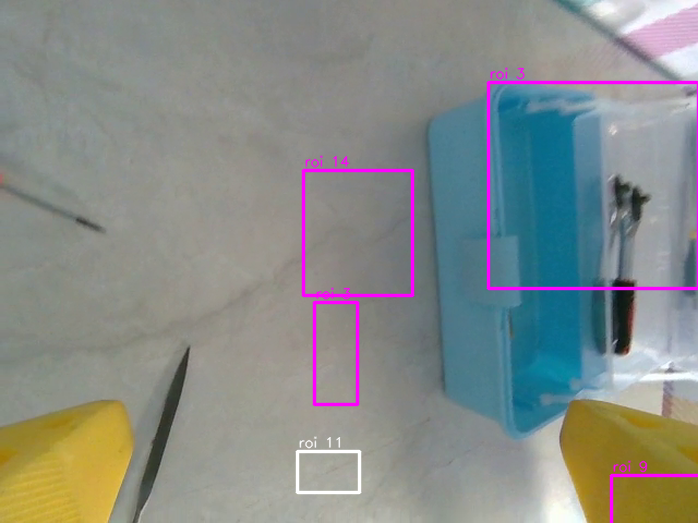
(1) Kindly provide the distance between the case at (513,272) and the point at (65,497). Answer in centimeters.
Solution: 27.7
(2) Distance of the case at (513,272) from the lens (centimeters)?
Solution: 29.3
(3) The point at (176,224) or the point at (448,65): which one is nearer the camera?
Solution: point at (176,224)
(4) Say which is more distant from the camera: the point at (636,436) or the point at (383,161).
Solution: point at (383,161)
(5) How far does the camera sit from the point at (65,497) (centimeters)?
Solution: 7.3
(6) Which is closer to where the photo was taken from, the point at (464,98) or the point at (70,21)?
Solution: point at (70,21)
